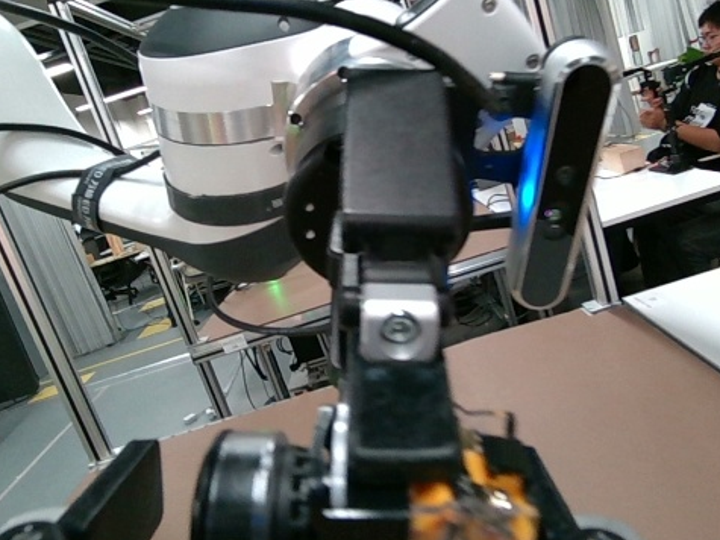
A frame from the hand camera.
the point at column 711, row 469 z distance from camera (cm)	71.6
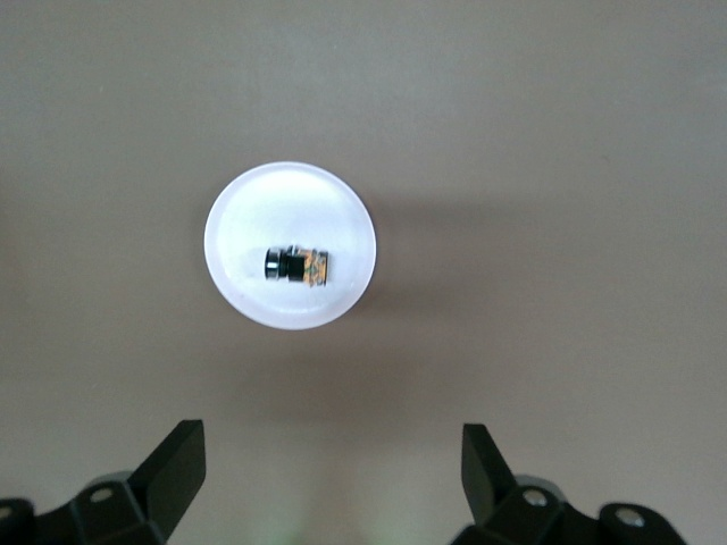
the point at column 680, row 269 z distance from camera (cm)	50.6
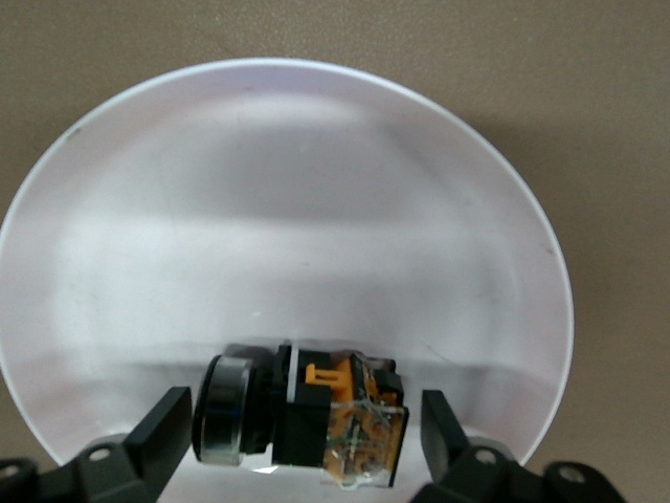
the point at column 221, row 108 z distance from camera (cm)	11.7
